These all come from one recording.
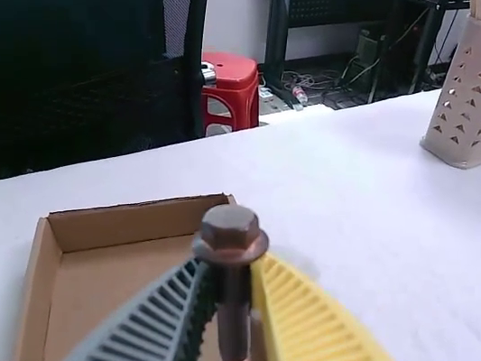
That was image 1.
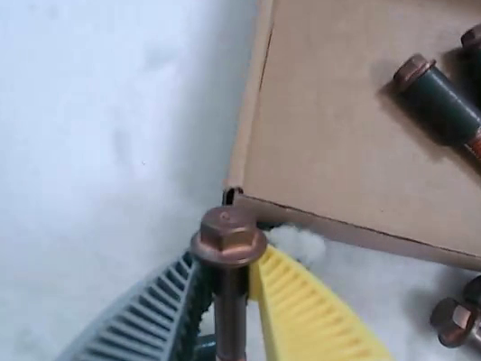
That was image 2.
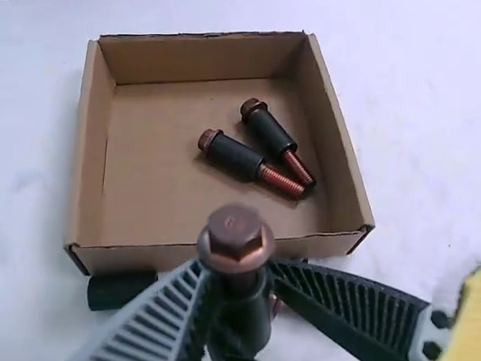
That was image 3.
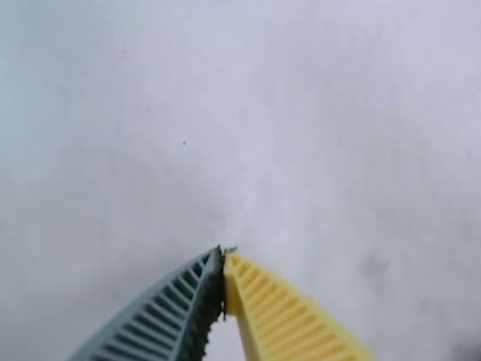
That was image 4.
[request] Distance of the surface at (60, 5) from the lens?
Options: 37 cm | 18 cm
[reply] 18 cm
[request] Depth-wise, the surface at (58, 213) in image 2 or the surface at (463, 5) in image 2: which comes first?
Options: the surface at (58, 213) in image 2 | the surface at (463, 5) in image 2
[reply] the surface at (58, 213) in image 2
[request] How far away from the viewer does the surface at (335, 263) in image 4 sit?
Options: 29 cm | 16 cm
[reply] 16 cm
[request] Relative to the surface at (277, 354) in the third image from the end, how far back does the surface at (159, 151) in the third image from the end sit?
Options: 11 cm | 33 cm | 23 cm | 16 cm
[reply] 11 cm
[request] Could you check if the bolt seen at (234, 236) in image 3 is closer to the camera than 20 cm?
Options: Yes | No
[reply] Yes
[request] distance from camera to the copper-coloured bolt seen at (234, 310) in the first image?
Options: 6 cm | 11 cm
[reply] 11 cm
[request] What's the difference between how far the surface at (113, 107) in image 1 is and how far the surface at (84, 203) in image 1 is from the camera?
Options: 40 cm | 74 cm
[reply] 40 cm
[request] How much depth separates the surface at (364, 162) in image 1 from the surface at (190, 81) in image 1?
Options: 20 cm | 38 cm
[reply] 38 cm
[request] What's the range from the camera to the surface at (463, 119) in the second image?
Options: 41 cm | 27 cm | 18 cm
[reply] 18 cm
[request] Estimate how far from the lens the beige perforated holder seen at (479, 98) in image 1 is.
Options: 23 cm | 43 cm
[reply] 43 cm
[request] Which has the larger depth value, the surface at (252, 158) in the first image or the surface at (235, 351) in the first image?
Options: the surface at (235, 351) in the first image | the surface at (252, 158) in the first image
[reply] the surface at (252, 158) in the first image
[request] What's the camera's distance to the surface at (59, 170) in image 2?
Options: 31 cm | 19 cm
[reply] 19 cm
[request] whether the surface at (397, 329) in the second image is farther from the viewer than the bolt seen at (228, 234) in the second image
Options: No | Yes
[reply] Yes
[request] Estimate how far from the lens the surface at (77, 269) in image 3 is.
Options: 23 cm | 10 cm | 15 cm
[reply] 23 cm
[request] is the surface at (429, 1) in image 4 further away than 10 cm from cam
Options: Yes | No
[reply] Yes
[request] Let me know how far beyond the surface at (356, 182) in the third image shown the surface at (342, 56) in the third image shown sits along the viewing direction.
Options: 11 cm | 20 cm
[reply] 11 cm
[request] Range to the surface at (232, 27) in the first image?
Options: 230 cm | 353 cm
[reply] 230 cm
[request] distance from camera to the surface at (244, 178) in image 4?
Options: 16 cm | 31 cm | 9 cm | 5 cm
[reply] 16 cm
